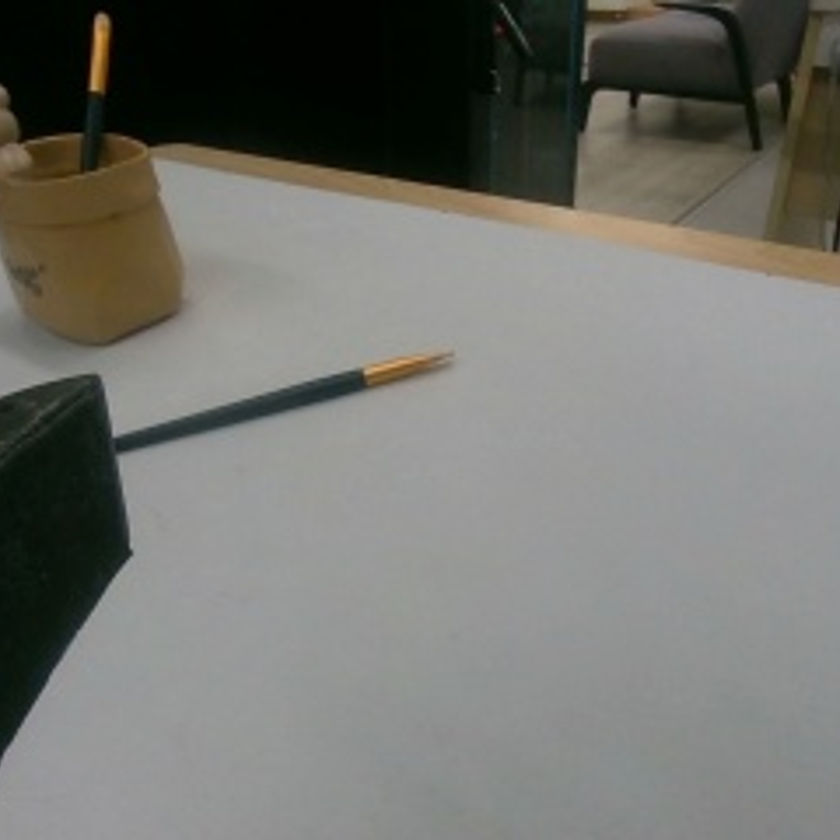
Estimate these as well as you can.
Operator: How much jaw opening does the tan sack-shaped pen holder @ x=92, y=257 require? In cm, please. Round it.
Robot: About 7 cm
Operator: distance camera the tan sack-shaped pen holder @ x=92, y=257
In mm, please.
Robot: About 329 mm
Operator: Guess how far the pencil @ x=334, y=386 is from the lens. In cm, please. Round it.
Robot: About 30 cm
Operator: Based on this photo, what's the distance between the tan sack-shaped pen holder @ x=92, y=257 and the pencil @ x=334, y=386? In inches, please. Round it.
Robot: About 5 in
